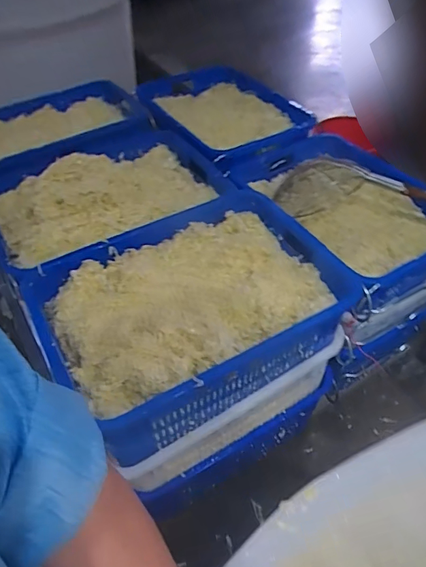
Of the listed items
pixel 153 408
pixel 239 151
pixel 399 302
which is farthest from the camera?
pixel 239 151

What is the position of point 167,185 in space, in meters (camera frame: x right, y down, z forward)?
(-0.120, -0.261, 1.166)

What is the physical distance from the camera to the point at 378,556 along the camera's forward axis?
86.2cm

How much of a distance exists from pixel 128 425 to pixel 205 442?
0.874 feet

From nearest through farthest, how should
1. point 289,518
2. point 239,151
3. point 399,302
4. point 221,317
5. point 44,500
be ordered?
point 44,500
point 289,518
point 221,317
point 399,302
point 239,151

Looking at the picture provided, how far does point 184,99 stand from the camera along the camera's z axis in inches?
62.05

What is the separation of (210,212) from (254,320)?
304mm

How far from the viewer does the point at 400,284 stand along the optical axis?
1.064 meters

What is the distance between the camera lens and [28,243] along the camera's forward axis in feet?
3.586

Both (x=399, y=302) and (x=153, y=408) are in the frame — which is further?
(x=399, y=302)

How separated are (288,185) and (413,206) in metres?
0.341

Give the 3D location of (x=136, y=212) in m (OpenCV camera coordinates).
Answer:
(-0.193, -0.179, 1.106)

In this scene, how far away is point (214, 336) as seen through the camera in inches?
31.49

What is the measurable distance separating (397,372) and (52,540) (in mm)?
1484

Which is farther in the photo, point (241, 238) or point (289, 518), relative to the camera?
point (241, 238)

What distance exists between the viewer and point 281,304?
85.5 cm

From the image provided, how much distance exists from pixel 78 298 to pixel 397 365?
1156 mm

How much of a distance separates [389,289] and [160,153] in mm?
749

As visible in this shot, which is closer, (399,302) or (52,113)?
(399,302)

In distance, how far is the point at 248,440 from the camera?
1.032 metres

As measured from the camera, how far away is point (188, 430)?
33.52 inches

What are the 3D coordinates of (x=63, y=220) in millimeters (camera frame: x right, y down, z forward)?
(-368, -155, 1083)

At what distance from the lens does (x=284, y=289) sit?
2.895ft
